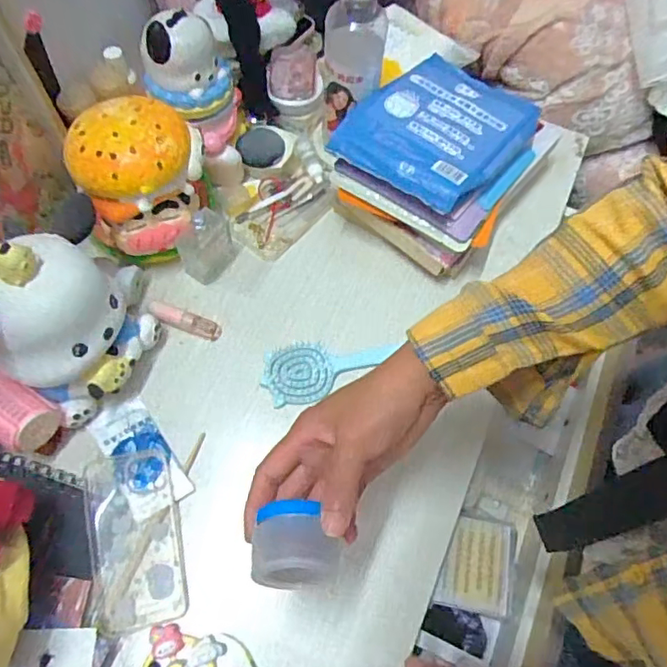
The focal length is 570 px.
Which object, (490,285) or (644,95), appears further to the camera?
(644,95)

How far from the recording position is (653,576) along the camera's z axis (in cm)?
35.8

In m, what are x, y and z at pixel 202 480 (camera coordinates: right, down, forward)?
(-0.126, 0.142, 0.547)

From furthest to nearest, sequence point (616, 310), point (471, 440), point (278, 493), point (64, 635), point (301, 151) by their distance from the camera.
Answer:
point (301, 151) > point (471, 440) > point (64, 635) > point (278, 493) > point (616, 310)

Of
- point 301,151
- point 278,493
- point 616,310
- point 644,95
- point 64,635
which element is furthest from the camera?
point 644,95

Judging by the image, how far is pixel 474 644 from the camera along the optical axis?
1.993ft

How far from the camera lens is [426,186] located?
1.877 ft

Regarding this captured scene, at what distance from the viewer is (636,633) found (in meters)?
0.38

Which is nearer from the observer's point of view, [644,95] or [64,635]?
[64,635]

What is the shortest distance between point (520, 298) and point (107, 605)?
43.5cm

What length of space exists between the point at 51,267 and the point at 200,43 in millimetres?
315

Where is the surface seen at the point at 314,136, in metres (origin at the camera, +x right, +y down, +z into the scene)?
(-0.025, -0.256, 0.738)

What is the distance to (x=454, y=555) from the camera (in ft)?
2.06

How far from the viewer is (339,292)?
666mm

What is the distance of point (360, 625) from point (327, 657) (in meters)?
0.04

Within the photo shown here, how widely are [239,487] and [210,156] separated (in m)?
0.37

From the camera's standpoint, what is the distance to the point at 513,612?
2.033ft

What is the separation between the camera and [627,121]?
2.627 feet

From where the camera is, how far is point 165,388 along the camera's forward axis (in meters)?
0.58

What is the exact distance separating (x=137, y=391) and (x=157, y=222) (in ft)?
0.58

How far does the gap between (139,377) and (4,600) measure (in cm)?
22.8

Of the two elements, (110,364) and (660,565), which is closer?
(660,565)

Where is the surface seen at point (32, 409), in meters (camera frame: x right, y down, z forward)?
(-0.268, 0.067, 0.505)
